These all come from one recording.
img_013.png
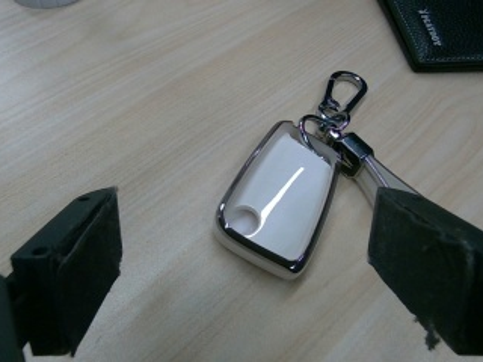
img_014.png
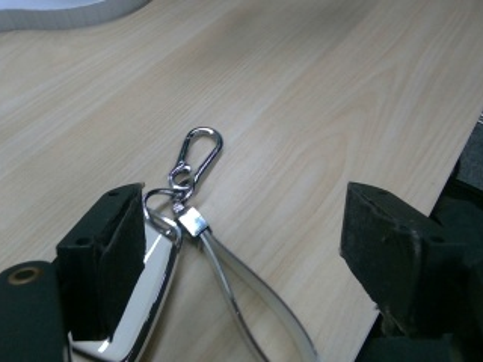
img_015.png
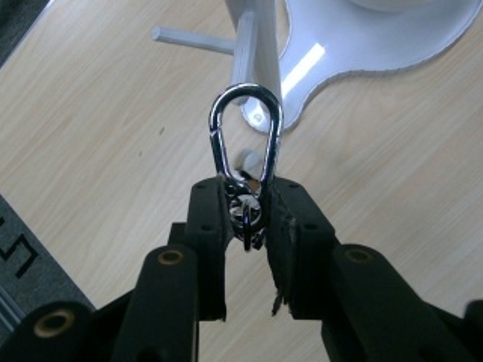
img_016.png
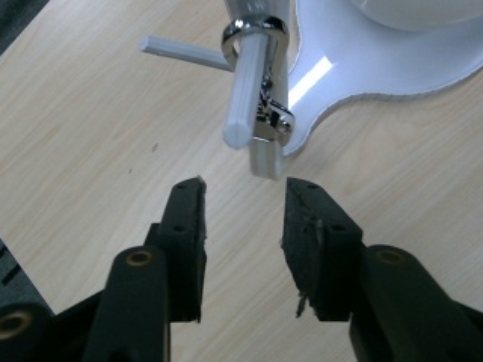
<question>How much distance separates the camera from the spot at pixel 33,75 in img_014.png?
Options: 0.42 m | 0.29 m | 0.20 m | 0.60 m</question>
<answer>0.20 m</answer>
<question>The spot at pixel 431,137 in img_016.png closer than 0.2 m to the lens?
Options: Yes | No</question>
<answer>No</answer>
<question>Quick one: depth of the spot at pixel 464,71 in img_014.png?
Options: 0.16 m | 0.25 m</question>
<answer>0.25 m</answer>
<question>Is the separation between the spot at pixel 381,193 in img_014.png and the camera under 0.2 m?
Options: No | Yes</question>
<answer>Yes</answer>
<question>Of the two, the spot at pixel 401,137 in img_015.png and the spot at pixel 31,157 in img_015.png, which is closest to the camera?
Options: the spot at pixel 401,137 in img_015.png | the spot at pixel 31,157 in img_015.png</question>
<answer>the spot at pixel 401,137 in img_015.png</answer>
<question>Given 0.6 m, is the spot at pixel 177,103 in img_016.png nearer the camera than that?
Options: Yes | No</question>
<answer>Yes</answer>
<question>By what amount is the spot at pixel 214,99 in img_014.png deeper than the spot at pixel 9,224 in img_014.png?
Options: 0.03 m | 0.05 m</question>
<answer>0.05 m</answer>
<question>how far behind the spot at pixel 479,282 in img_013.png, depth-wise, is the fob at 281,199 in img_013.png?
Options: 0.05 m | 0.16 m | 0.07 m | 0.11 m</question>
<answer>0.07 m</answer>
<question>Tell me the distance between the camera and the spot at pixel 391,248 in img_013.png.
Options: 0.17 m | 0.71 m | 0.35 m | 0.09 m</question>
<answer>0.09 m</answer>
